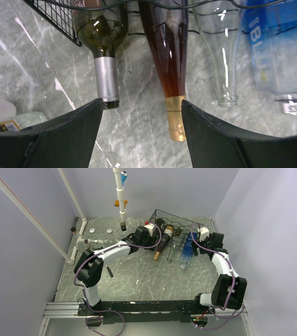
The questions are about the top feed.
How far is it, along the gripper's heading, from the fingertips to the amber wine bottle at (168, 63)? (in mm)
Around 73 millimetres to go.
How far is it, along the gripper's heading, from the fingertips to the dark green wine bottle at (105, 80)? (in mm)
Around 47 millimetres to go.
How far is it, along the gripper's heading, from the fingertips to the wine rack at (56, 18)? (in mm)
Around 158 millimetres to go.
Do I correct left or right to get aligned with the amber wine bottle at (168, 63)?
Right.
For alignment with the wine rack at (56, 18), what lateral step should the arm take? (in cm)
Roughly 14.6 centimetres left.
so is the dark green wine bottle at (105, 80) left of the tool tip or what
yes
